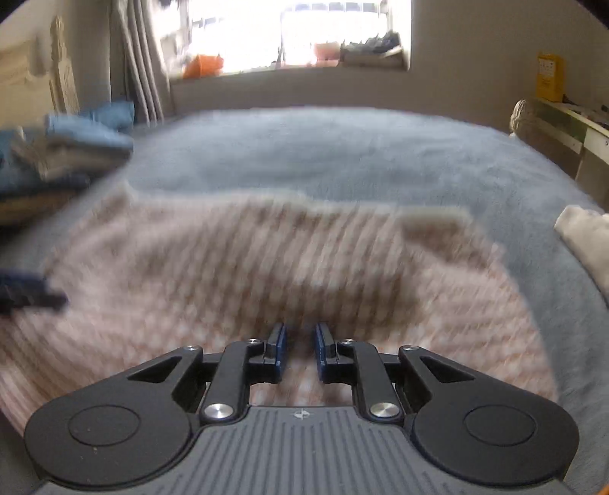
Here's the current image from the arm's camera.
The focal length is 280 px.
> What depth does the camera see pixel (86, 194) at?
43.5 cm.
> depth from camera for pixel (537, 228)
28.3 cm.
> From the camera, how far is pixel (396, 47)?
129.0 cm.
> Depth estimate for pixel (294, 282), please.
17.2 cm.
